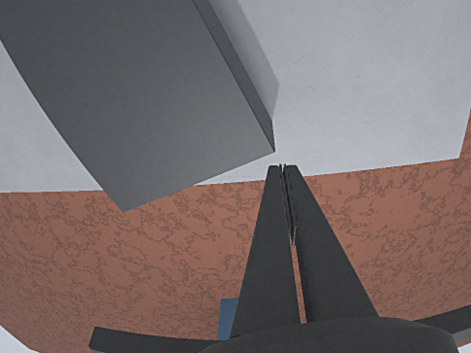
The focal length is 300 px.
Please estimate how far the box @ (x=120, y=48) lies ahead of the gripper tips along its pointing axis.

~7.5 cm

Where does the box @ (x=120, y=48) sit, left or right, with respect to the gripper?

left

